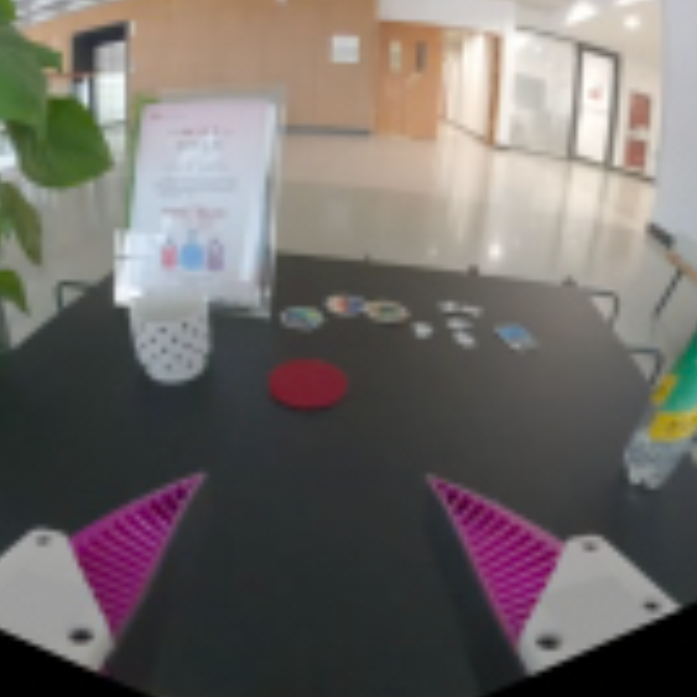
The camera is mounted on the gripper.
> how far is the spot at (579,117) from the spot at (455,309) in real life
8.0 m
> The spot at (579,117) and the spot at (403,652): which one is nearer to the camera?
the spot at (403,652)
> I'd like the distance from the camera to the spot at (28,361).
0.5 m
> The spot at (522,96) closer than 3.6 m to the lens? Yes or no?
no
> How far away does the spot at (117,70) sit from the point where this was shot?
6.3 m
> The spot at (642,335) nearer to the lens than the spot at (455,309)? Yes or no?
no
